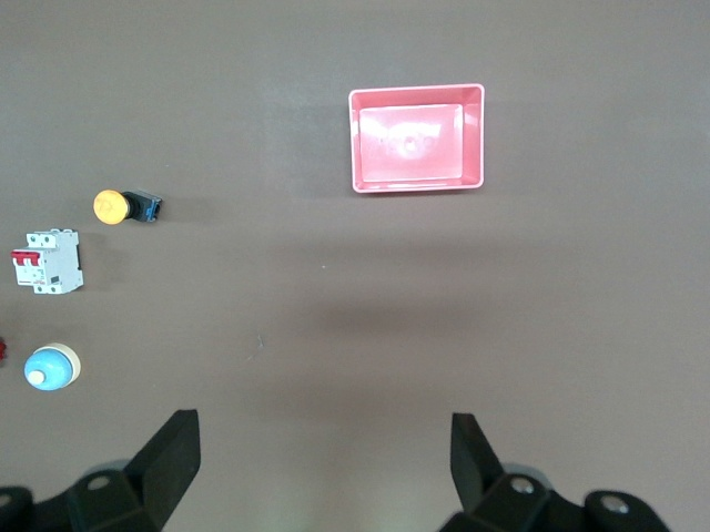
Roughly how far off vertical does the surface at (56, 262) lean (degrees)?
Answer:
1°
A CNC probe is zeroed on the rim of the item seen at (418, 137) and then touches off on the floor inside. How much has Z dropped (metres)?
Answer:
0.065 m
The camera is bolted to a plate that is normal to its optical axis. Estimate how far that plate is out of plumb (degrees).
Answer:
78°
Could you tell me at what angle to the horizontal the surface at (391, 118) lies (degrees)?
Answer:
4°
